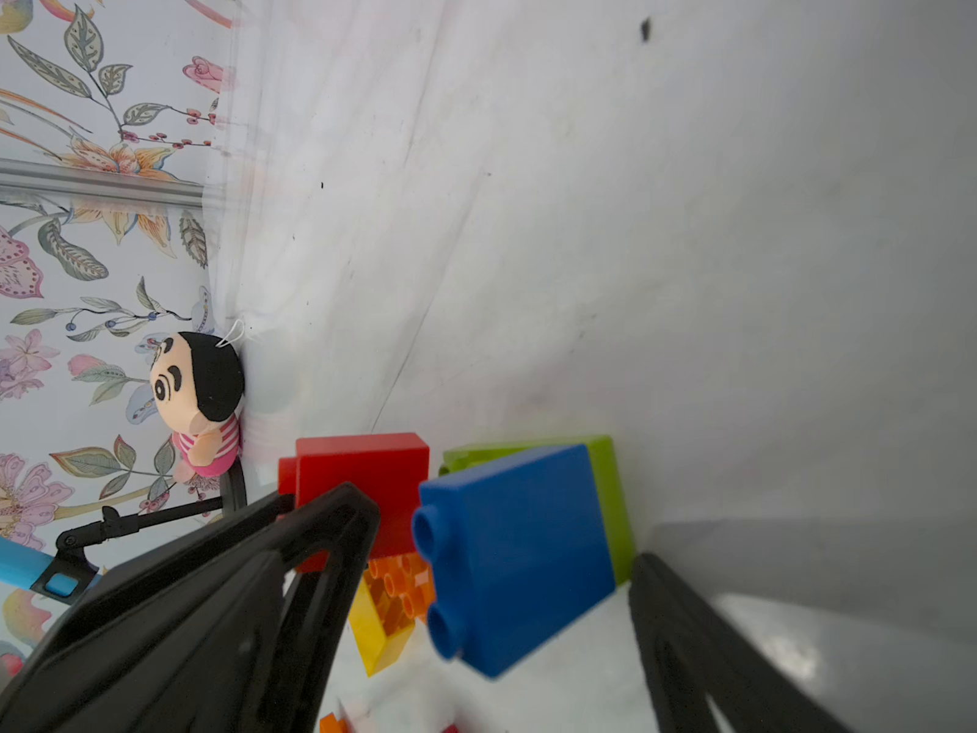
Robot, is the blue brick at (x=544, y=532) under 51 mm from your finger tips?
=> yes
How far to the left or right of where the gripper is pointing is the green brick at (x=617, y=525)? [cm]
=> 3.8 cm to the right
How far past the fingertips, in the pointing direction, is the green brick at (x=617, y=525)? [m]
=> approx. 0.007 m
